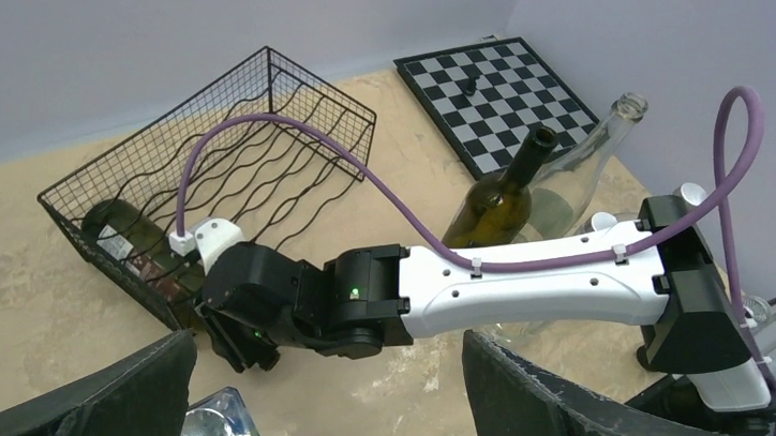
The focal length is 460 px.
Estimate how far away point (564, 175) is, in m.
0.557
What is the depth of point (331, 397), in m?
0.573
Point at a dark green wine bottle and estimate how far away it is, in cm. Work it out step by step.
Pixel: (495, 208)
Opposite edges: (482, 178), (531, 205)
Size in the image = √((531 - 482)² + (205 - 178)²) = 56 px
Physical size ≈ 6.0 cm
Distance from the camera = focal length × physical size / size in the image = 460 × 6.0 / 56 = 49.3 cm
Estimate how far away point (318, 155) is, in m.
0.764
